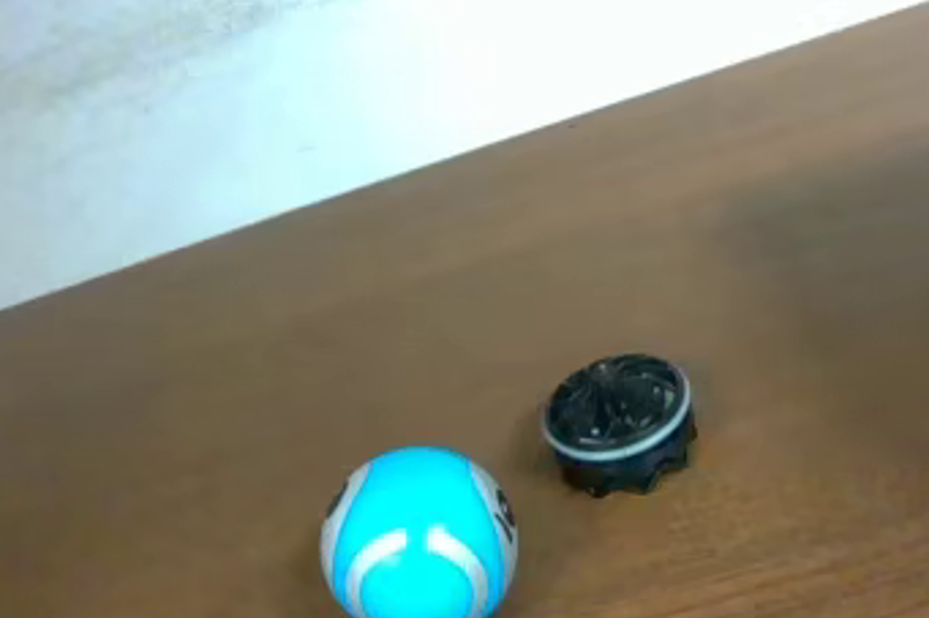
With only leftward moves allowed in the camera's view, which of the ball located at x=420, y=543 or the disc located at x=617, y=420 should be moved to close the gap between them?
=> The disc.
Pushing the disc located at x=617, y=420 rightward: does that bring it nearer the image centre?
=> No.
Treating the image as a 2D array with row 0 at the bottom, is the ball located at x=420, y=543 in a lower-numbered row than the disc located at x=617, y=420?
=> Yes.
